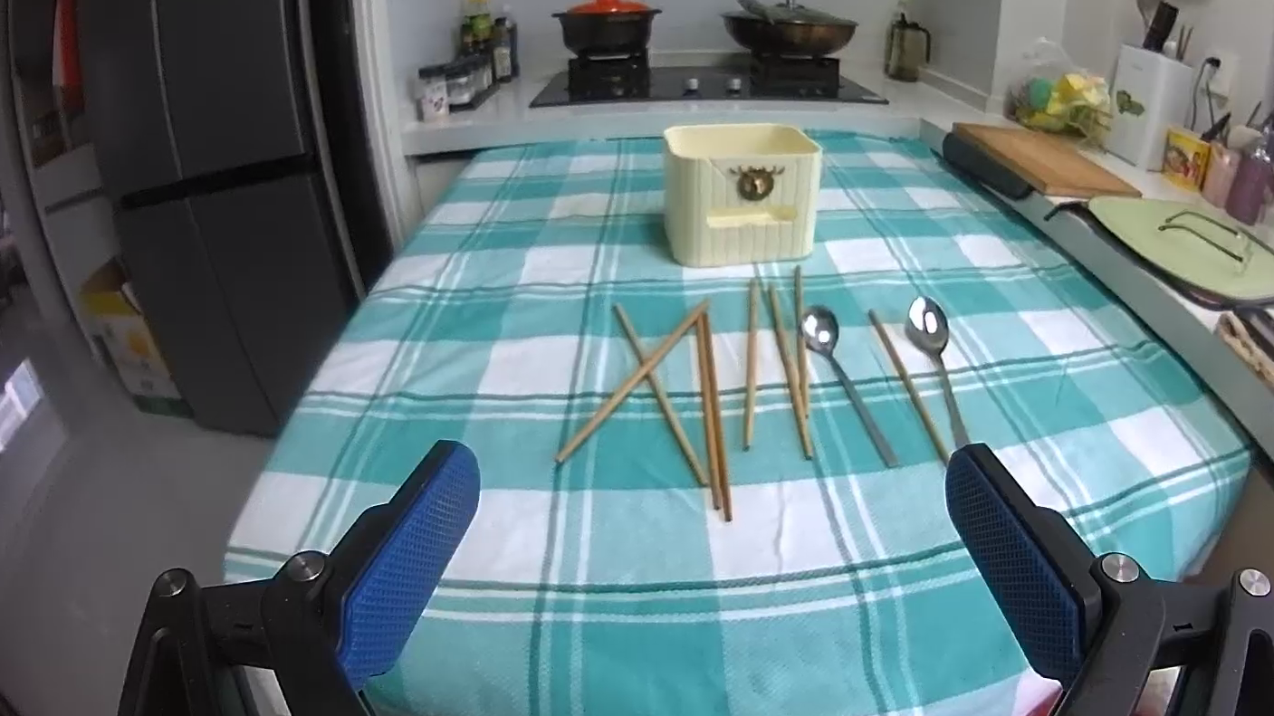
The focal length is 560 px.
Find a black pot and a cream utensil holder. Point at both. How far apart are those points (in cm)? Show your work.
Black pot: pixel (589, 33), depth ≈ 110.8 cm
Cream utensil holder: pixel (741, 188), depth ≈ 56.2 cm
Offset in the image plane ≈ 53.7 cm
Depth offset = 110.8 - 56.2 = 54.6 cm
Distance = sqrt(offset in the image plane^2 + depth offset^2) = sqrt(53.7^2 + 54.6^2) = 76.6 cm
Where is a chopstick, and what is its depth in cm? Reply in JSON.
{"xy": [660, 352], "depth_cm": 46.1}
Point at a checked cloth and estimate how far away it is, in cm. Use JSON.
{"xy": [600, 622], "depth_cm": 25.8}
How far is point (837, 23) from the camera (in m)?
1.110
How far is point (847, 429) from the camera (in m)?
0.396
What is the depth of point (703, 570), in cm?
29.1
